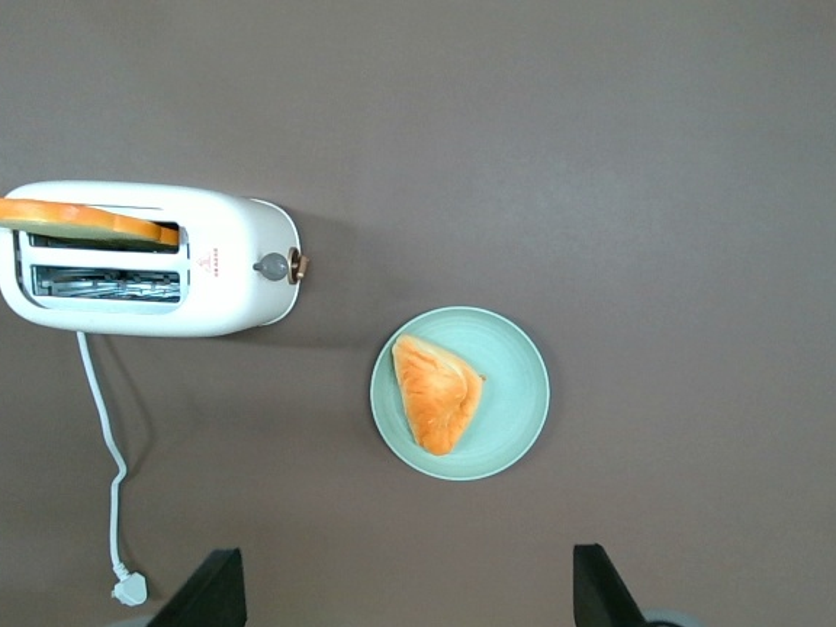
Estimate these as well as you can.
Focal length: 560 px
Is a toaster in the frame? True or false? true
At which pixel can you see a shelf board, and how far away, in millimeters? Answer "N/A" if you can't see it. N/A
